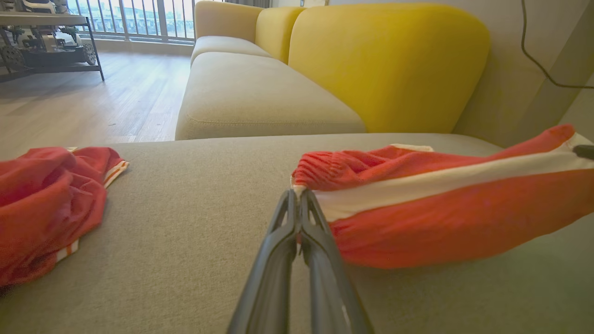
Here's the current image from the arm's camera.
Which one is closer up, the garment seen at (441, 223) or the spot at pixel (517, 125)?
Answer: the garment seen at (441, 223)
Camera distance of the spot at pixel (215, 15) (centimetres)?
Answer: 232.0 cm
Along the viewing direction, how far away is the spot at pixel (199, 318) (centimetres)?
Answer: 16.1 cm
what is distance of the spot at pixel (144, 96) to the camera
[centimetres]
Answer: 161.5 cm
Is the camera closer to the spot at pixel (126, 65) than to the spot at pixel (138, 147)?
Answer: nope
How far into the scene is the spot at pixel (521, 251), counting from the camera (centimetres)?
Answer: 25.9 cm
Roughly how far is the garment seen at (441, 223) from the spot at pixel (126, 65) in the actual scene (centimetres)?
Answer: 311.7 cm
